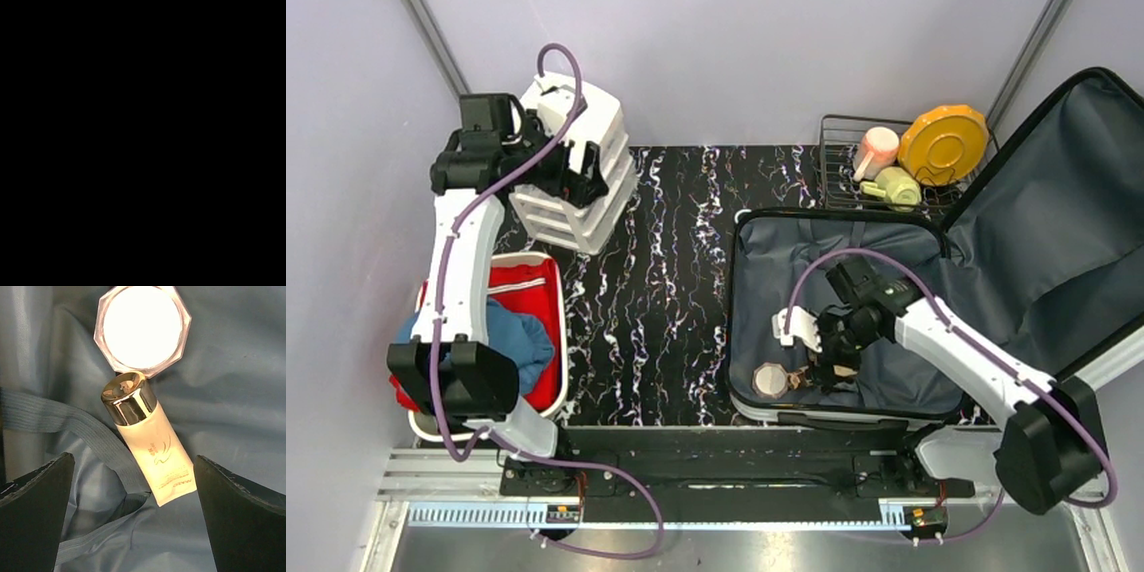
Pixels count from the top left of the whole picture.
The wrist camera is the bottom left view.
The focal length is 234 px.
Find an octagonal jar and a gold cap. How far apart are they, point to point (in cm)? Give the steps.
Octagonal jar: at (142, 326), depth ≈ 15.9 cm
Gold cap: at (135, 406), depth ≈ 14.8 cm
Offset in the image plane ≈ 5.6 cm
Depth offset = 15.9 - 14.8 = 1.1 cm
Total distance = √(offset in the image plane² + depth offset²) = √(5.6² + 1.1²) = 5.7 cm
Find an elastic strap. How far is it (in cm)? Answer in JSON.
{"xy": [56, 420], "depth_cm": 15.1}
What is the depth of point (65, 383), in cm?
16.7
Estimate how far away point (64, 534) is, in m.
0.204
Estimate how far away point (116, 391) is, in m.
0.149
